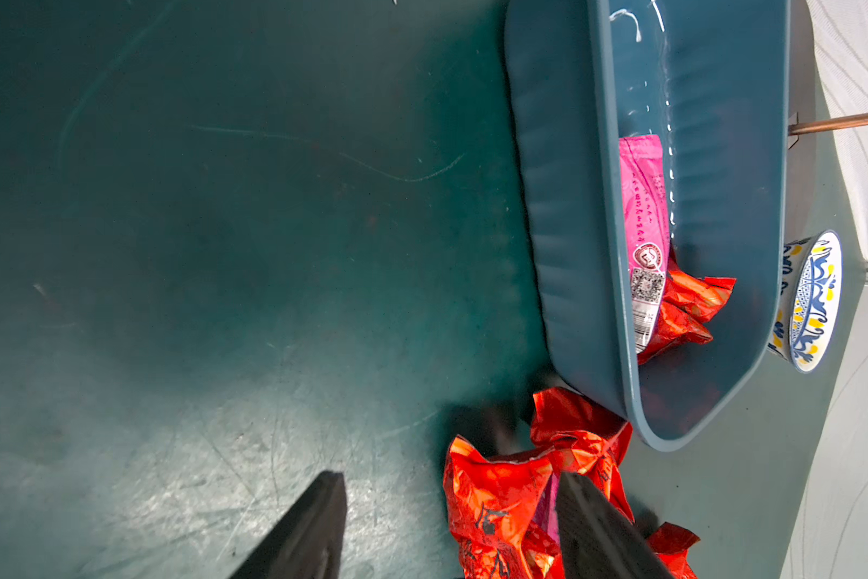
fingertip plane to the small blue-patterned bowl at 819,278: 25.6 centimetres
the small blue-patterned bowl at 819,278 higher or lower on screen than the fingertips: Higher
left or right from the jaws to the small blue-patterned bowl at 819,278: Right
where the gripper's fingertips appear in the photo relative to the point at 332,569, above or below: Above
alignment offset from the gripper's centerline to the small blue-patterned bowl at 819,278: 35.6 centimetres right, 5.9 centimetres down
